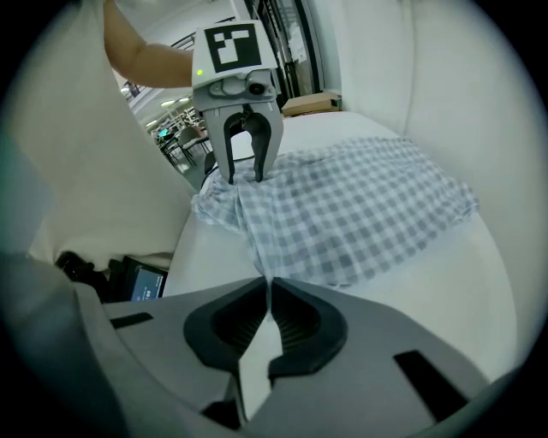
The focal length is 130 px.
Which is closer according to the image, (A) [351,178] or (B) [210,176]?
(A) [351,178]

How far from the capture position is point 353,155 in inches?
8.26

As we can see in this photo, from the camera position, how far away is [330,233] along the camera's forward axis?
0.146m

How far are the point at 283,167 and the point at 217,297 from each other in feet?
0.747

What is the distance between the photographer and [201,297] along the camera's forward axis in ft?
0.205

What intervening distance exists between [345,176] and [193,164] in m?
3.656

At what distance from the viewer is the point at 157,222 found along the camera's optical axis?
19.1cm

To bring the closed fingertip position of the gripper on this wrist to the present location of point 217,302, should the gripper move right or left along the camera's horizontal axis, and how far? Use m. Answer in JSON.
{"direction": "left", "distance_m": 0.022}

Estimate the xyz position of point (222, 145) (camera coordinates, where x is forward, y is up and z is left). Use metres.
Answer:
(0.146, 0.090, 0.063)

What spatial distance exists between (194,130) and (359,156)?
3214mm

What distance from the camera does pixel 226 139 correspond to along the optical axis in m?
0.145

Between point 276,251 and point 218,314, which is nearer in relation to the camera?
point 218,314

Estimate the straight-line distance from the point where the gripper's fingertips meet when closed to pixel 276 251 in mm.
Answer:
47

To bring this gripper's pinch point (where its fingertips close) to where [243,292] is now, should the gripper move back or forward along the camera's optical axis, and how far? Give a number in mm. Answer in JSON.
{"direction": "back", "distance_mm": 29}

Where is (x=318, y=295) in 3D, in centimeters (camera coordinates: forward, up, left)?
(7.2, -5.1, -2.9)

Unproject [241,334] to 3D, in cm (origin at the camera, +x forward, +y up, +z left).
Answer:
(6.6, -7.7, 2.0)

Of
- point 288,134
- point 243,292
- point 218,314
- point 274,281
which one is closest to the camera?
point 218,314

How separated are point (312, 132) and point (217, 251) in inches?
16.64

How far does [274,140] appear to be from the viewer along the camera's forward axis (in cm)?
16.7

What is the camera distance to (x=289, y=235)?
159 mm

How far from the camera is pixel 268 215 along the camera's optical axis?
18.0 cm

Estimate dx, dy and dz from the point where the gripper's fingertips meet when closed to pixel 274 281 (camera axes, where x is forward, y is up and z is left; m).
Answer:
(-0.002, -0.004, -0.009)

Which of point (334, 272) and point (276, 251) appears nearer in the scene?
point (334, 272)

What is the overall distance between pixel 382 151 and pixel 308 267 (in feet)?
0.907

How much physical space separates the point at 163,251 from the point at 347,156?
38.4 centimetres

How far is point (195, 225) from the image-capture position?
0.745 ft

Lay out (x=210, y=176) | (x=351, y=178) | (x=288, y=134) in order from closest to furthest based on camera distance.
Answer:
1. (x=351, y=178)
2. (x=210, y=176)
3. (x=288, y=134)
